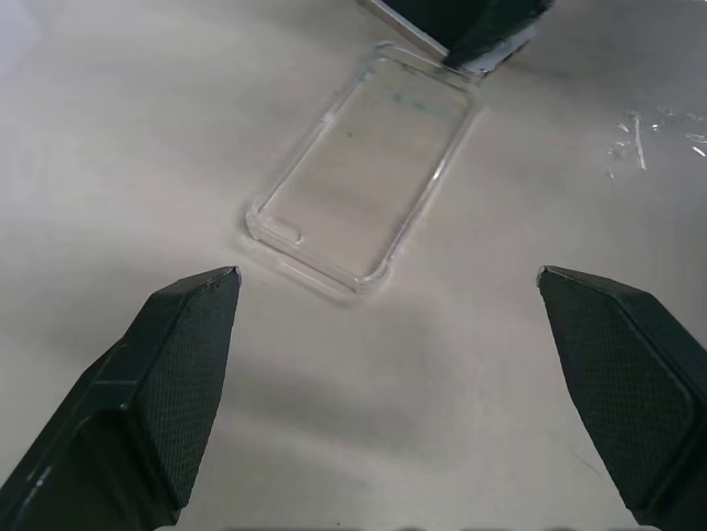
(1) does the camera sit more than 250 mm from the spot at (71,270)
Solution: no
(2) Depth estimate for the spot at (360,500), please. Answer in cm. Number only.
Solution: 12.5
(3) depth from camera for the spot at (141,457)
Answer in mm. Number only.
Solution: 60
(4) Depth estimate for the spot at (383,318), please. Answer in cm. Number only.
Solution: 15.2
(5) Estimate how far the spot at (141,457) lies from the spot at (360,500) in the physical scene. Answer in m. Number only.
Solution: 0.083
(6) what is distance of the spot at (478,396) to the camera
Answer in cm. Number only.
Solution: 14.0
